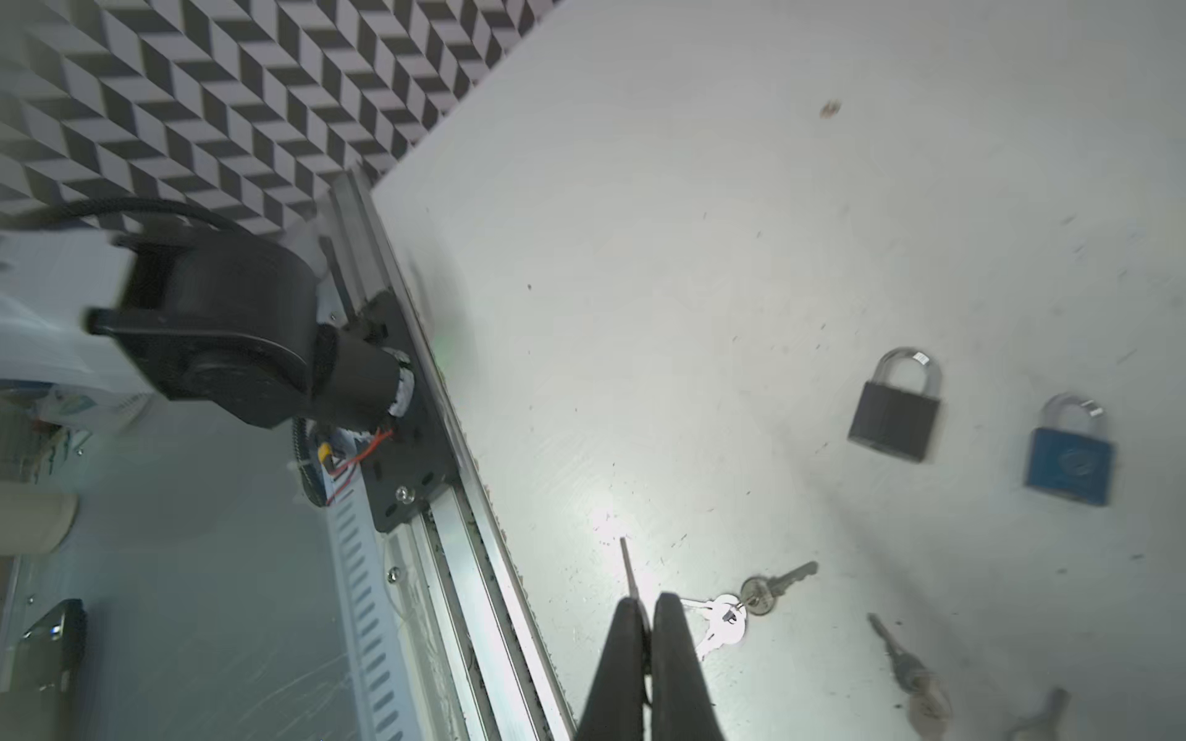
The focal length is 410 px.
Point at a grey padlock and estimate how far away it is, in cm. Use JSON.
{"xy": [895, 415], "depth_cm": 19.5}
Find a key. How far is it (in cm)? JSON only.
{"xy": [912, 672], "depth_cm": 17.1}
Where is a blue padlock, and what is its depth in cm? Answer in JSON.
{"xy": [1068, 472], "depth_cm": 16.6}
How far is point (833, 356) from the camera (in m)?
0.222
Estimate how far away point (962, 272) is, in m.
0.212
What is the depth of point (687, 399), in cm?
24.3
